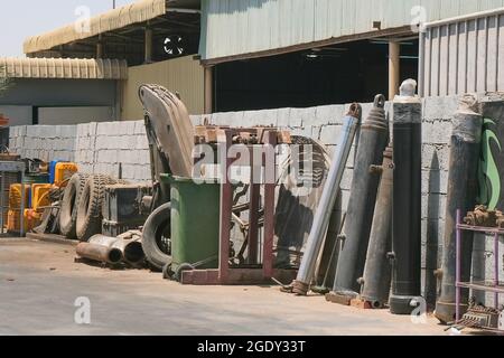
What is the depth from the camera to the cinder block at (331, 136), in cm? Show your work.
Edges: (320, 135), (341, 135)
Actual span parallel to the image plane ≈ 25.8 cm
Span in the image = 341 − 320 = 21 px
Focal length ≈ 1090 px
Depth = focal length × actual span ÷ span in the image = 1090 × 25.8 ÷ 21 = 1339.1 cm
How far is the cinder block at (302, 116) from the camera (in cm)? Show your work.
Edges: (290, 117), (315, 117)
Actual span parallel to the image plane ≈ 33.0 cm
Span in the image = 315 − 290 = 25 px
Depth = focal length × actual span ÷ span in the image = 1090 × 33.0 ÷ 25 = 1438.8 cm
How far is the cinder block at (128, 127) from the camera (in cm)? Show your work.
Edges: (118, 122), (136, 122)
Actual span parallel to the image plane ≈ 34.5 cm
Span in the image = 136 − 118 = 18 px
Depth = focal length × actual span ÷ span in the image = 1090 × 34.5 ÷ 18 = 2089.2 cm
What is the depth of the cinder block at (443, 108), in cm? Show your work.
Edges: (421, 108), (458, 107)
Actual span parallel to the image plane ≈ 37.7 cm
Span in the image = √((458 − 421)² + (108 − 107)²) = 37 px
Depth = focal length × actual span ÷ span in the image = 1090 × 37.7 ÷ 37 = 1110.6 cm
